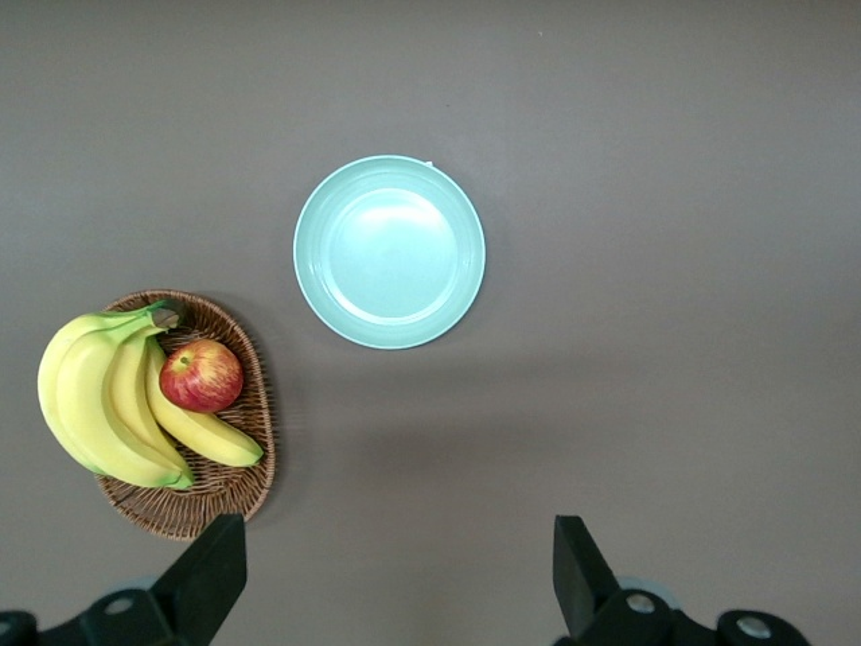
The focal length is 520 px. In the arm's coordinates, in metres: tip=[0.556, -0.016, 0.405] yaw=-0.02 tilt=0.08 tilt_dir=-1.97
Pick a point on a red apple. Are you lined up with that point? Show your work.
Red apple: at (203, 376)
Going straight down, the gripper lands at: (435, 327)
Gap right in the image ≈ -0.231 m
Gap up in the image ≈ -0.038 m
Image right, in the arm's axes = (cos(yaw), sin(yaw)) = (cos(-0.02), sin(-0.02)) = (1.000, -0.020)
Image up, in the arm's axes = (-sin(yaw), cos(yaw)) = (0.020, 1.000)
Move = gap right · image right + gap up · image up = -0.231 · (1.000, -0.020) + (-0.038) · (0.020, 1.000) = (-0.232, -0.033) m
New position = tip + move = (0.556, -0.016) + (-0.232, -0.033) = (0.324, -0.049) m
Distance to move = √((-0.232)² + (-0.033)²) = 0.234 m
Lined up (within 0.02 m)? 0.234 ≥ 0.02, so no
